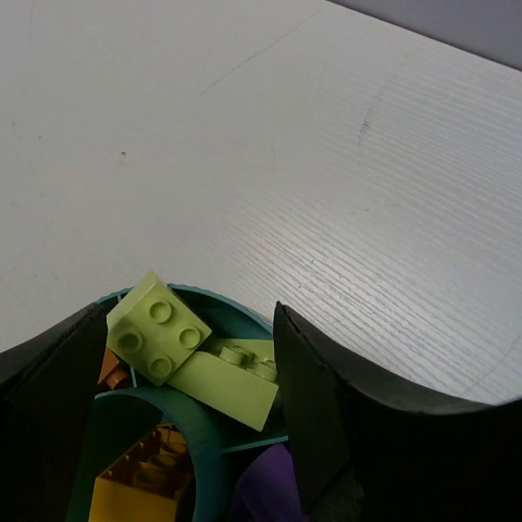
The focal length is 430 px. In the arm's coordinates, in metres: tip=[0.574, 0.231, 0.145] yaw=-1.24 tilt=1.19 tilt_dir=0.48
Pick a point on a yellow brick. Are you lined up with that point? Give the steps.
Yellow brick: pixel (136, 491)
Going straight down, the gripper lands at: (207, 322)
Error right in the image ≈ -0.024 m
Error up in the image ≈ -0.061 m
Image right, in the arm's axes = (cos(yaw), sin(yaw)) = (cos(-1.24), sin(-1.24)) = (0.325, -0.946)
Image up, in the arm's axes = (-sin(yaw), cos(yaw)) = (0.946, 0.325)
Move = error right × image right + error up × image up = -0.024 × (0.325, -0.946) + (-0.061) × (0.946, 0.325) = (-0.066, 0.003) m
Target = tip + move = (0.574, 0.231) + (-0.066, 0.003) = (0.508, 0.234) m
Length of the move = √((-0.066)² + 0.003²) = 0.066 m
Lined up (within 0.02 m)? 0.066 ≥ 0.02, so no
